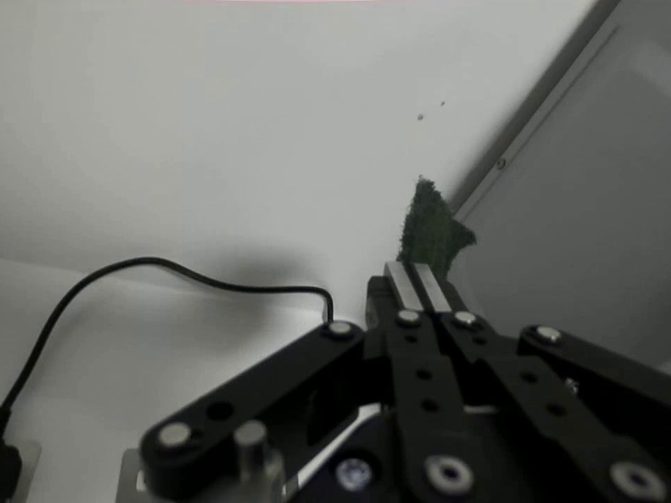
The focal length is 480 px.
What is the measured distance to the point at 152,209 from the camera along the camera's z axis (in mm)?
394

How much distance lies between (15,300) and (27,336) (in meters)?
0.041

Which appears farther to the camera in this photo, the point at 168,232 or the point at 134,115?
the point at 168,232

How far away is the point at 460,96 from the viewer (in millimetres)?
367

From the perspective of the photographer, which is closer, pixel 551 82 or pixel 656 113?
pixel 656 113

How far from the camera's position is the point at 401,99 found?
36.0 centimetres

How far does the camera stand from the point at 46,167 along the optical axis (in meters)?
0.349

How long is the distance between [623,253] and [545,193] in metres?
0.076

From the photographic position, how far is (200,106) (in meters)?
0.335

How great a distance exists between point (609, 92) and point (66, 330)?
1.453ft

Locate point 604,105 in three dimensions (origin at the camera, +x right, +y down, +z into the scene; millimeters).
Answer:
(165, -91, 310)

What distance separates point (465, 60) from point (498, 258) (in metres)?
0.146

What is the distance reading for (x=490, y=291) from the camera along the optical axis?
371 mm

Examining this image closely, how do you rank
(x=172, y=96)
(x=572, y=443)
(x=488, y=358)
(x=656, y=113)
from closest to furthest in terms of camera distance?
(x=572, y=443)
(x=488, y=358)
(x=656, y=113)
(x=172, y=96)

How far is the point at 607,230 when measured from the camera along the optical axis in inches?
11.38

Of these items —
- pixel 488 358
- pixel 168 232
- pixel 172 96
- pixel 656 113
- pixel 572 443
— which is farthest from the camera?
pixel 168 232

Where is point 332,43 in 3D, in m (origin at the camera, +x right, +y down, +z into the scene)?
(-0.003, -0.139, 0.320)

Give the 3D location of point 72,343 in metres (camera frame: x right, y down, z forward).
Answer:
(-0.225, 0.079, 0.393)

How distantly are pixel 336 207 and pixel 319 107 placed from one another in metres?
0.101

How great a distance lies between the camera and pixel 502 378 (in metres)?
0.099

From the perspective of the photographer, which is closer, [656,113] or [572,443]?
[572,443]

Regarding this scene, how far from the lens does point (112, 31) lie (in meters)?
0.289

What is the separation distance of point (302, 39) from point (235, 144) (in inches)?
3.68
